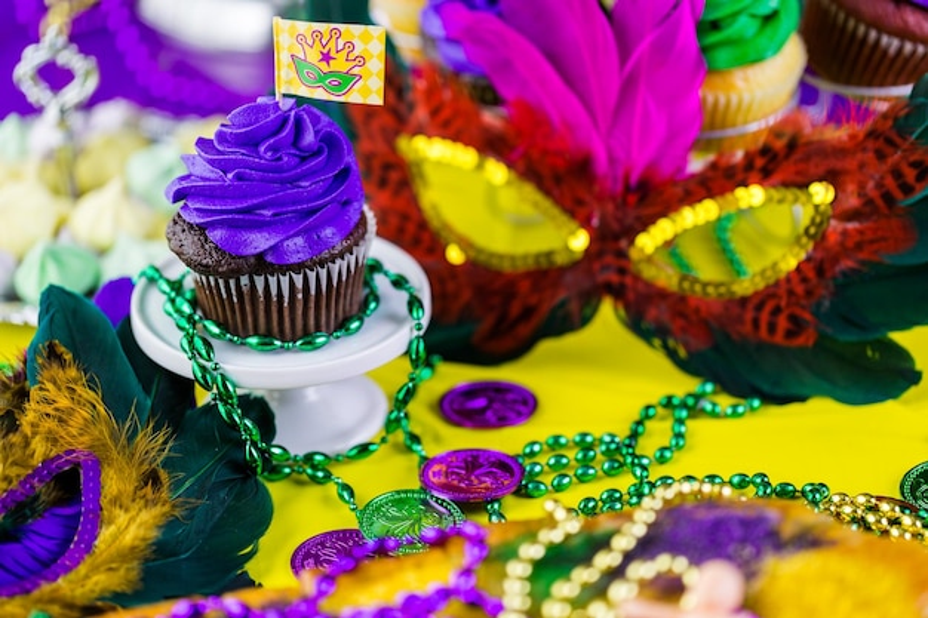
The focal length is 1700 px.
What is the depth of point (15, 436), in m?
0.578
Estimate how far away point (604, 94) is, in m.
0.661
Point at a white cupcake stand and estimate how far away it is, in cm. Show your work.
Position in the image: (304, 378)
Endpoints: (144, 351), (399, 354)
Span in pixels = √((399 − 144)² + (354 − 351)²) = 255 px
Physical span ≈ 9.6 cm
Depth = focal length × physical span / span in pixels = 1700 × 9.6 / 255 = 64.0 cm
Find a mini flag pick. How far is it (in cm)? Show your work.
Position in the image: (329, 61)
Endpoints: (274, 52), (384, 68)
Span in pixels = √((384 − 274)² + (68 − 52)²) = 111 px
Physical span ≈ 3.8 cm
Depth = focal length × physical span / span in pixels = 1700 × 3.8 / 111 = 58.2 cm
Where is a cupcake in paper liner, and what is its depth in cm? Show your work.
Position in the image: (273, 223)
Endpoints: (261, 98), (285, 338)
Span in pixels = √((285 − 261)² + (338 − 98)²) = 241 px
Physical span ≈ 8.6 cm
Depth = focal length × physical span / span in pixels = 1700 × 8.6 / 241 = 60.7 cm
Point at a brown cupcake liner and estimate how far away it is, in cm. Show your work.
Position in the image: (289, 297)
Endpoints: (203, 314), (363, 279)
Span in pixels = √((363 − 203)² + (314 − 279)²) = 164 px
Physical span ≈ 6.0 cm
Depth = focal length × physical span / span in pixels = 1700 × 6.0 / 164 = 62.2 cm
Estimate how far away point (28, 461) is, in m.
0.574
